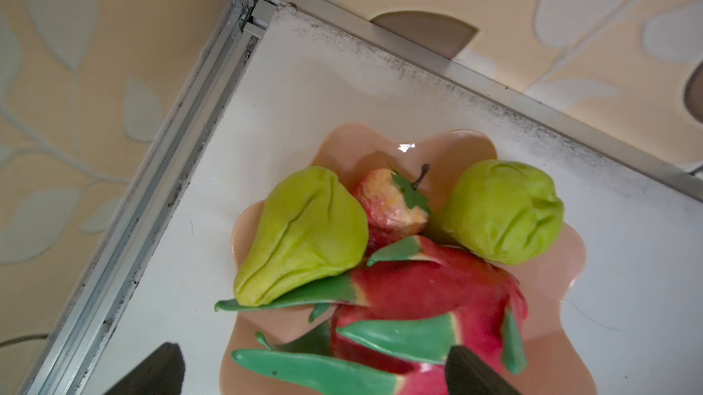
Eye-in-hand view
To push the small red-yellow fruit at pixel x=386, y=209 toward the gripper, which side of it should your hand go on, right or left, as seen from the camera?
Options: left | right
right

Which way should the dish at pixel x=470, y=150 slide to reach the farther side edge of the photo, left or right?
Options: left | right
left

